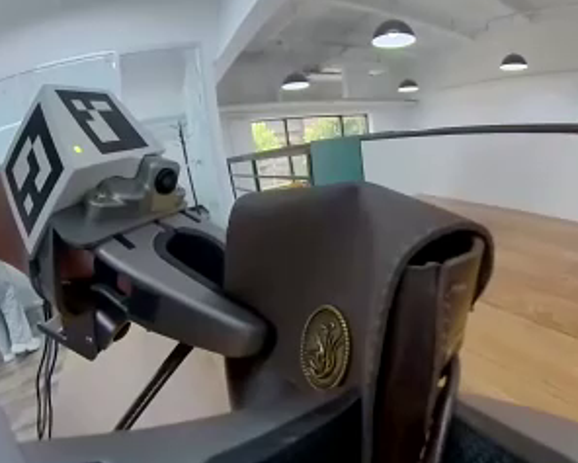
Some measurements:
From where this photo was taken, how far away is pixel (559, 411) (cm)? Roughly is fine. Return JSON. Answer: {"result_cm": 15}
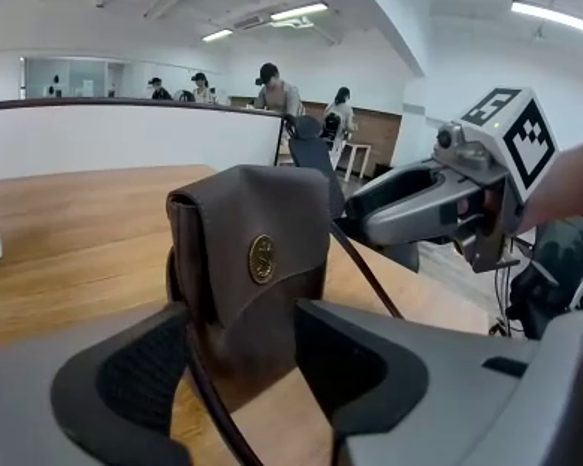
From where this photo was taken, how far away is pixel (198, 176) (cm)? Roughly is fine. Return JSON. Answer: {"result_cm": 72}
